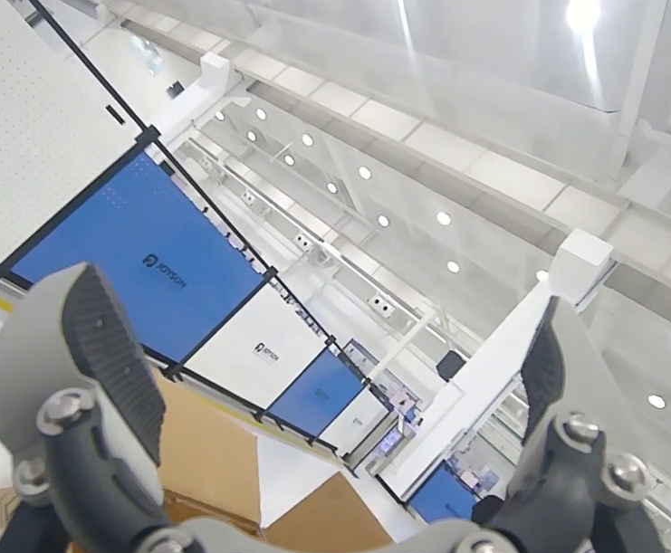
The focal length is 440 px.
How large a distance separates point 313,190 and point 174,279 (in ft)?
36.22

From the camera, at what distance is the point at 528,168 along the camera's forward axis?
29.399ft

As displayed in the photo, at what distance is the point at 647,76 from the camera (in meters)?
6.82

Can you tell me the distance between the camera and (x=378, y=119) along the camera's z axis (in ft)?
35.39

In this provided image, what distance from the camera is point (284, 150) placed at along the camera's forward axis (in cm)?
1383.0

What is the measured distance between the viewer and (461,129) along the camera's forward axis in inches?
387.61

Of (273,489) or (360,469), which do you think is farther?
(360,469)

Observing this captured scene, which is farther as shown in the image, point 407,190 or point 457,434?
point 407,190

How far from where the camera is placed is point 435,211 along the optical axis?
11344 mm

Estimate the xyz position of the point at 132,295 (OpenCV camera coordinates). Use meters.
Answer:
(-1.310, 0.123, 2.760)

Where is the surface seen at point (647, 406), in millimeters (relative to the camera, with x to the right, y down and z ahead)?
(7116, 2996, 9742)

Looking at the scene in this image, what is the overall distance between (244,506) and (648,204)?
30.073ft

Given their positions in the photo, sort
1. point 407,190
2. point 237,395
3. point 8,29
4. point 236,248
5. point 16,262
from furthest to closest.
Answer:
point 407,190 > point 237,395 > point 236,248 > point 16,262 > point 8,29

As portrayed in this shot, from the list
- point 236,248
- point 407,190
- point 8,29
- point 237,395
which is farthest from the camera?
point 407,190

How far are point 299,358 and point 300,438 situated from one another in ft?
5.24

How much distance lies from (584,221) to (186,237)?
774.1 cm

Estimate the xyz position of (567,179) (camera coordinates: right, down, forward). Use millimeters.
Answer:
(4631, -1939, 8631)

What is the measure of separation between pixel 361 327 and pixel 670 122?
7858 mm

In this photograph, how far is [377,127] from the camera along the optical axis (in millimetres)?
10696

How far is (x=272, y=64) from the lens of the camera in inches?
498.78

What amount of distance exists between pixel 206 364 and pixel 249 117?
12090mm

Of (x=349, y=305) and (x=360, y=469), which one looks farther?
(x=349, y=305)

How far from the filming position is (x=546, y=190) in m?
8.61
